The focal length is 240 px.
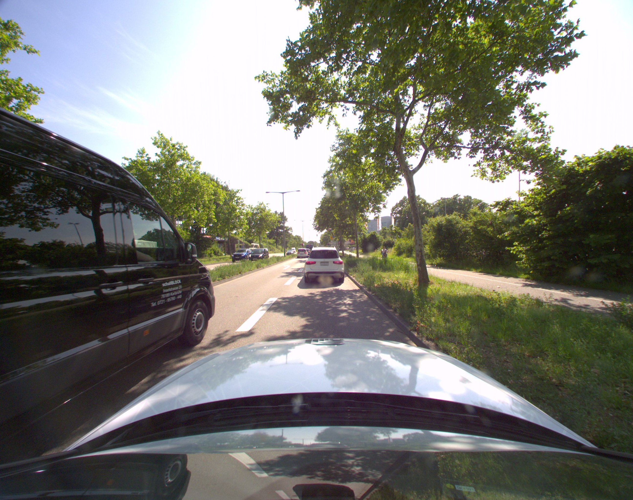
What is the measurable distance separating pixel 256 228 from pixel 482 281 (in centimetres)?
4903

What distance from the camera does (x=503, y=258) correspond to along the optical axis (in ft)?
46.6

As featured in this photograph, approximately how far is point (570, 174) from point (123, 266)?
1341 centimetres

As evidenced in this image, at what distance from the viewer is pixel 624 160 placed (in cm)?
720

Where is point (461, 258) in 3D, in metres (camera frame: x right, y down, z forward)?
(10.91, 0.78, 18.38)

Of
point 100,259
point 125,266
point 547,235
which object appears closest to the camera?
point 100,259

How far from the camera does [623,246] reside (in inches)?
333

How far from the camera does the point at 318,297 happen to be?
7494 mm

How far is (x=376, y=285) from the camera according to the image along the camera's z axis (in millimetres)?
8781

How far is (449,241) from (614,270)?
33.8 ft

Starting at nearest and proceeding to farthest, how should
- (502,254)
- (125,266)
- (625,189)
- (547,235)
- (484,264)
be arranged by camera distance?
(125,266) → (625,189) → (547,235) → (502,254) → (484,264)

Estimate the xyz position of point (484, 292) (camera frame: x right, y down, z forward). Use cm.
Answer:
(505, 134, 731)

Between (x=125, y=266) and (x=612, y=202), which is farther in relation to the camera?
(x=612, y=202)

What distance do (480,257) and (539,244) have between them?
25.7ft

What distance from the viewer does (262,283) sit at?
1081 cm

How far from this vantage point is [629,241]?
313 inches

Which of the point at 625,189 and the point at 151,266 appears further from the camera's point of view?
the point at 625,189

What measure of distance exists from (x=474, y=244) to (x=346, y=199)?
10621mm

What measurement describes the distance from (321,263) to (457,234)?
1351cm

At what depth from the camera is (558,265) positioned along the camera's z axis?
356 inches

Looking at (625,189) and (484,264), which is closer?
(625,189)

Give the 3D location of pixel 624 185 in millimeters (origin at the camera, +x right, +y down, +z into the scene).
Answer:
(10080, -2072, 7857)

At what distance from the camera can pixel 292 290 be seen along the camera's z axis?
28.7 feet
